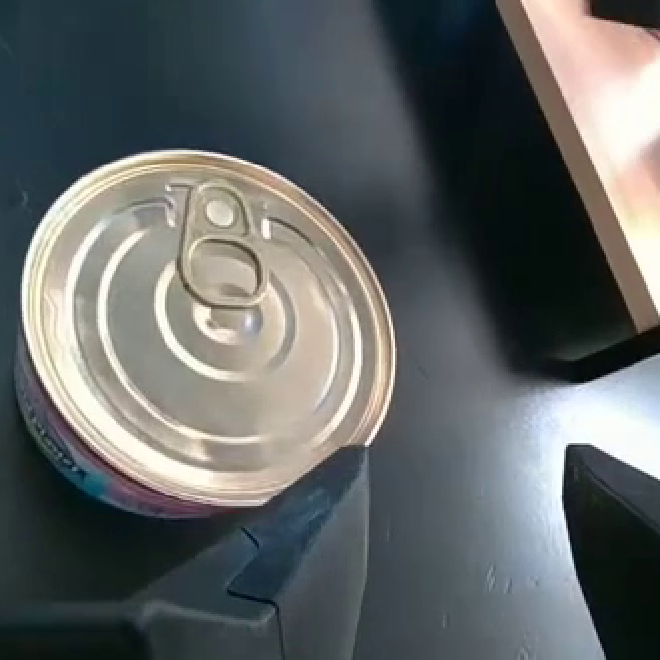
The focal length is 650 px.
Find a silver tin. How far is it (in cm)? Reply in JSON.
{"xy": [206, 355], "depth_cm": 13.7}
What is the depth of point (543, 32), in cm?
27.8
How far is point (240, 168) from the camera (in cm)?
15.7
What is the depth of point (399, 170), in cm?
26.2
